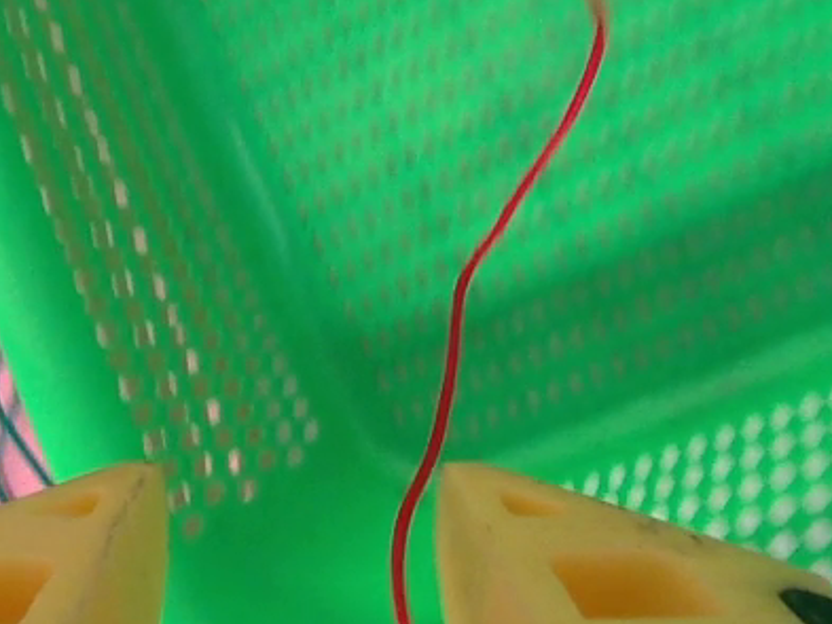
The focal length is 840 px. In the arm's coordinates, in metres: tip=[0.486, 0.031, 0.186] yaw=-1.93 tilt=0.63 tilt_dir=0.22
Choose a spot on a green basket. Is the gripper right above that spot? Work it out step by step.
Green basket: pixel (238, 72)
Going straight down, the gripper lands at: (505, 341)
Error right in the image ≈ -0.085 m
Error up in the image ≈ 0.086 m
Image right, in the arm's axes = (cos(yaw), sin(yaw)) = (cos(-1.93), sin(-1.93)) = (-0.352, -0.936)
Image up, in the arm's axes = (-sin(yaw), cos(yaw)) = (0.936, -0.352)
Move = error right * image right + error up * image up = -0.085 * (-0.352, -0.936) + 0.086 * (0.936, -0.352) = (0.110, 0.049) m
Target = tip + move = (0.486, 0.031) + (0.110, 0.049) = (0.596, 0.080) m
Length of the move = sqrt(0.110^2 + 0.049^2) = 0.120 m
Lined up (within 0.02 m)? 0.120 >= 0.02, so no
